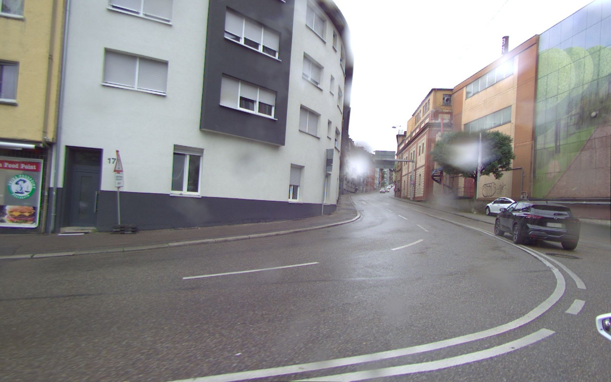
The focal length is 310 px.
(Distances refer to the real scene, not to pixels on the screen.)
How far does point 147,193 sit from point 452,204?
31150 mm

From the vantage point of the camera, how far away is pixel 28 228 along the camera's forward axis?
37.1 ft

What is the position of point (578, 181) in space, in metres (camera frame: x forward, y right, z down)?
(26.37, 22.75, -0.92)

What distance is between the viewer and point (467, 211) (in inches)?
1086

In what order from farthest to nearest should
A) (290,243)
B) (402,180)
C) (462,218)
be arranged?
(402,180) → (462,218) → (290,243)

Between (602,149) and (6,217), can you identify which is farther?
(602,149)

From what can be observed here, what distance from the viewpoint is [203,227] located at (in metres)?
12.9

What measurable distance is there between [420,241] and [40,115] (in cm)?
1384

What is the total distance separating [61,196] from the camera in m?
11.6

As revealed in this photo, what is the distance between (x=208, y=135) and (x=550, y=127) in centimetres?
3147

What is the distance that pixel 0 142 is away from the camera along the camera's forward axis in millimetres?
10701

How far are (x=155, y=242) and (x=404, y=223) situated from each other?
1124cm

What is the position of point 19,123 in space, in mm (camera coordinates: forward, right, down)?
(10984, -10095, -2343)

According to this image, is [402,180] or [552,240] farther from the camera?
[402,180]

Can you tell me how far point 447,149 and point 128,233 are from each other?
96.0 feet

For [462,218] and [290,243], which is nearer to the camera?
[290,243]

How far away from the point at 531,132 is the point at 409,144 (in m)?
28.3

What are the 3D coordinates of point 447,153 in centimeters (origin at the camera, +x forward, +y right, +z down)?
(3146, 1398, -380)

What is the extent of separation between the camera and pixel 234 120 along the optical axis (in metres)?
14.0

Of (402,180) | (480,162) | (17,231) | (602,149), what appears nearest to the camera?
(17,231)

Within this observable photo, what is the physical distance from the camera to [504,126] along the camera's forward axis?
3518 cm

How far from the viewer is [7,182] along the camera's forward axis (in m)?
11.3

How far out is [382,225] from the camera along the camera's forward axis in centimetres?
1520
